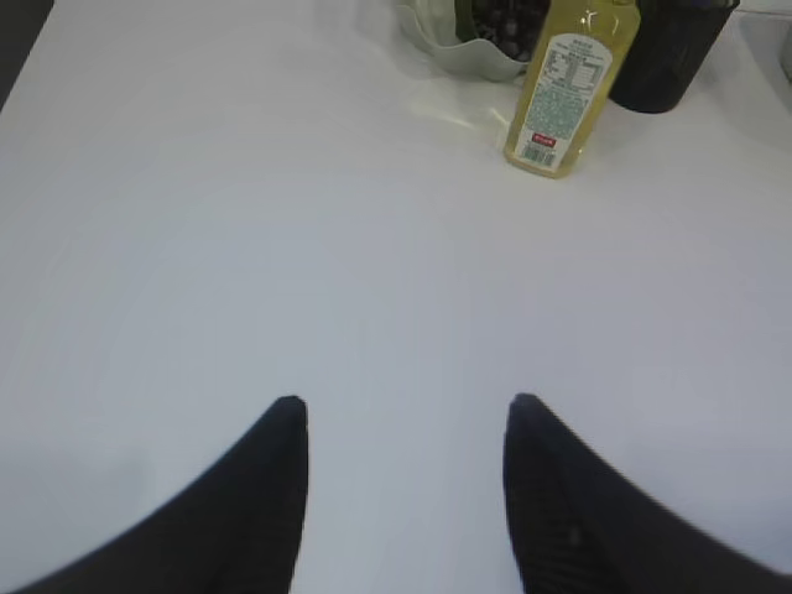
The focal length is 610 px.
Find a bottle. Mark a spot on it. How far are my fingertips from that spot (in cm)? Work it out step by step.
Where the fingertips would meet: at (407, 437), depth ≈ 12.0 cm
Bottle: at (567, 88), depth ≈ 43.4 cm
Forward = object depth - fingertip depth = 43.4 - 12.0 = 31.4 cm
Right of the fingertips ≈ 11.9 cm
Down from the fingertips ≈ -16.5 cm
Total distance = sqrt(forward^2 + right^2 + down^2) = sqrt(31.4^2 + 11.9^2 + (-16.5)^2) = 37.4 cm
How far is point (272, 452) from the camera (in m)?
0.094
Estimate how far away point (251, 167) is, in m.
0.480
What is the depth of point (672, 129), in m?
0.554
